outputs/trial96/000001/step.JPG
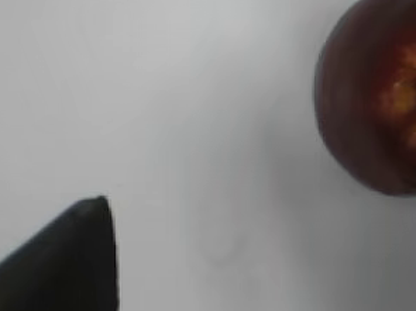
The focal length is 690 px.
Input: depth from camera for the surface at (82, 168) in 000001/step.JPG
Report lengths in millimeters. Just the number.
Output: 288
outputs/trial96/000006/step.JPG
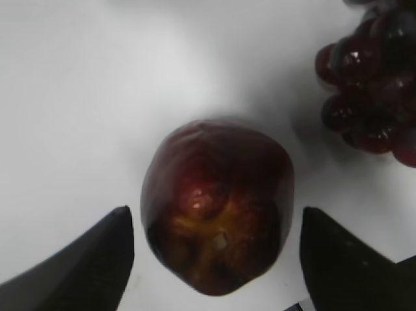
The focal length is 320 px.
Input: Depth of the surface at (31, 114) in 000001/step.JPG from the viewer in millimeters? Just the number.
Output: 286
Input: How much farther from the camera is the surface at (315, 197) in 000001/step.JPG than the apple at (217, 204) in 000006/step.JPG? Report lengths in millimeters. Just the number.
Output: 170
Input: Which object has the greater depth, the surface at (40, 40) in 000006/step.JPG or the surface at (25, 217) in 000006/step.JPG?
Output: surface at (25, 217) in 000006/step.JPG
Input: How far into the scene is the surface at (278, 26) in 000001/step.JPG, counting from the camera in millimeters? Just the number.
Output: 270
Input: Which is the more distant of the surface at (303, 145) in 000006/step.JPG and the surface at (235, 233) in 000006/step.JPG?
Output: surface at (303, 145) in 000006/step.JPG
